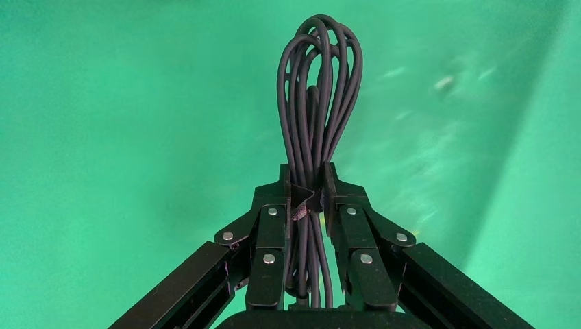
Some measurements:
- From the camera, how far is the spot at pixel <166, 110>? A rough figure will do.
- Around 10 in
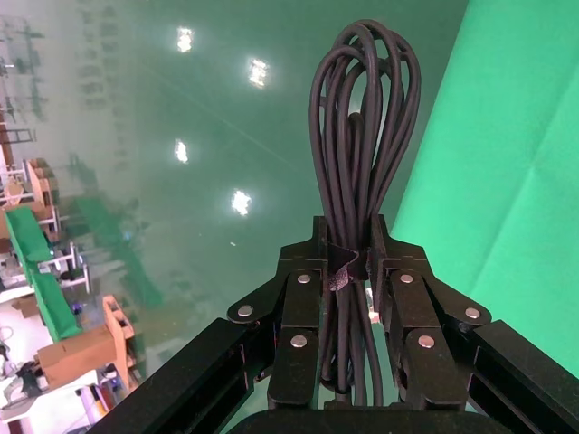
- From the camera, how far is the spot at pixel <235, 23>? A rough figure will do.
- Around 25 in
